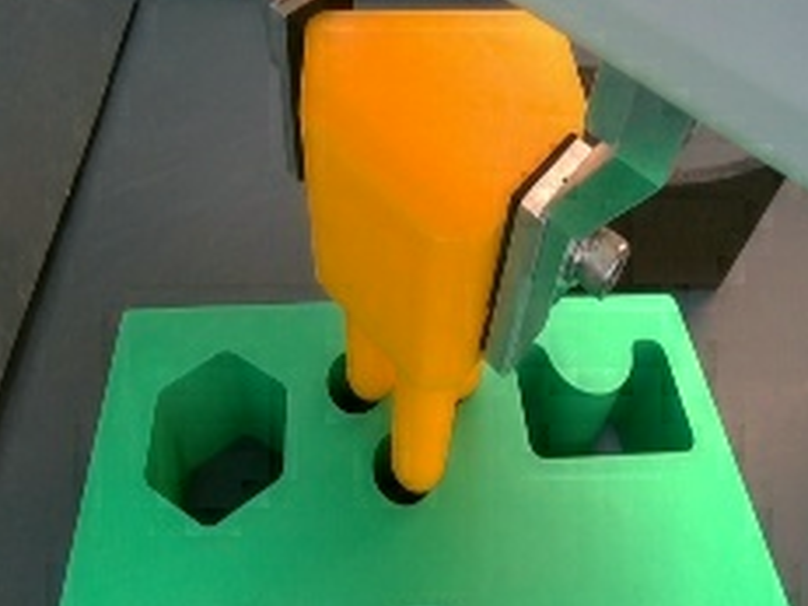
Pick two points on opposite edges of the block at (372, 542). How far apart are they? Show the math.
Real span: about 22.9 cm
Edge pixels: (75, 542), (764, 542)
Span in pixels = 764 - 75 = 689 px
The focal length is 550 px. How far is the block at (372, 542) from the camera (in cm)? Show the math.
Distance from the camera = focal length * real span / span in pixels = 550 * 22.9 / 689 = 18.3 cm
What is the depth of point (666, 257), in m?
0.284
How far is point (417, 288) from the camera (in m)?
0.120
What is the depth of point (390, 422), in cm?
20.0
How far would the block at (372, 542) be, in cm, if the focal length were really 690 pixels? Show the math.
Distance from the camera = focal length * real span / span in pixels = 690 * 22.9 / 689 = 22.9 cm
